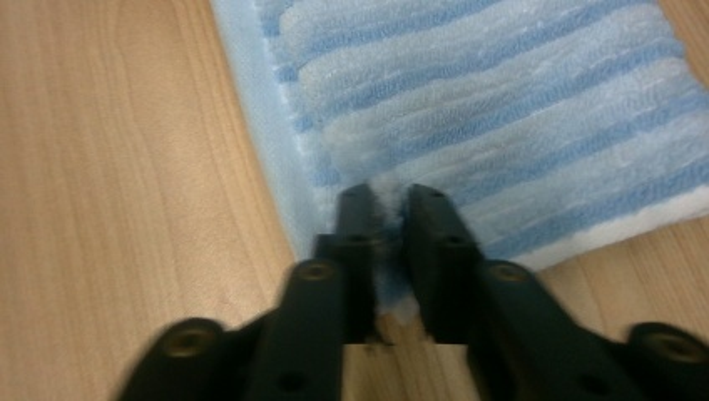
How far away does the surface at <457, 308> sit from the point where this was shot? The surface at <457, 308> sits about 7.7 cm away.
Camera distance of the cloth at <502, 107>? It's 10.7 cm away.
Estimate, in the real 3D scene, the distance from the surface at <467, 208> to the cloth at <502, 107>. approx 3.3 cm
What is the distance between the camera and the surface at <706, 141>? About 9.8 cm from the camera.
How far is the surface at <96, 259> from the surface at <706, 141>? Just about 18.2 cm.
